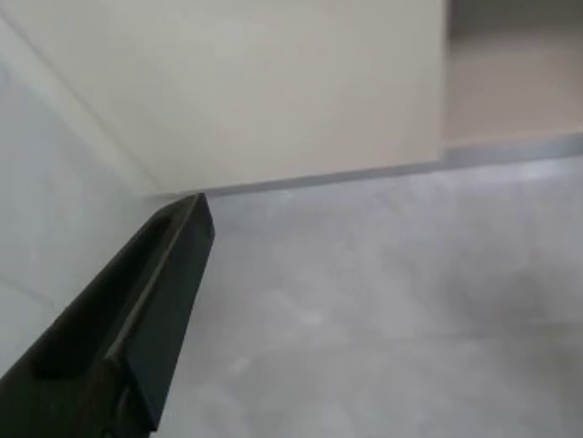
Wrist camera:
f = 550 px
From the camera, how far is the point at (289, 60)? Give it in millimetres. 568 millimeters
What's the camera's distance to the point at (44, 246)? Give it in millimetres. 613 millimeters
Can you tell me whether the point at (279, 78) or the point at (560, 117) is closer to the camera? the point at (279, 78)
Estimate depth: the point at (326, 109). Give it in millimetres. 640 millimeters
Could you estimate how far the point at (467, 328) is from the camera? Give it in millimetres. 717 millimeters
